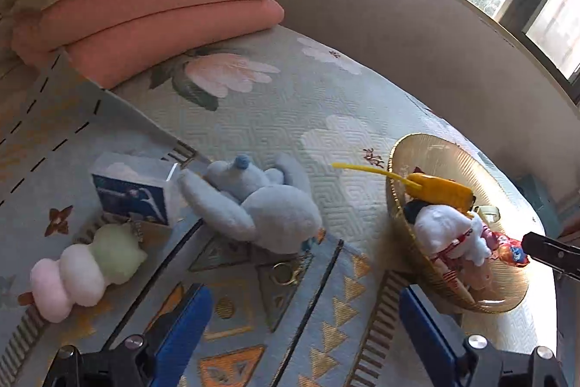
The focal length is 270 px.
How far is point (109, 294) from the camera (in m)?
0.170
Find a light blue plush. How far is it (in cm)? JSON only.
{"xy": [269, 210], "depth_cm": 20.7}
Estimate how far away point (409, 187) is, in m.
0.266
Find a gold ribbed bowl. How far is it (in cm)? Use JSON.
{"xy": [440, 158], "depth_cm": 35.3}
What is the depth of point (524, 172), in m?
1.080
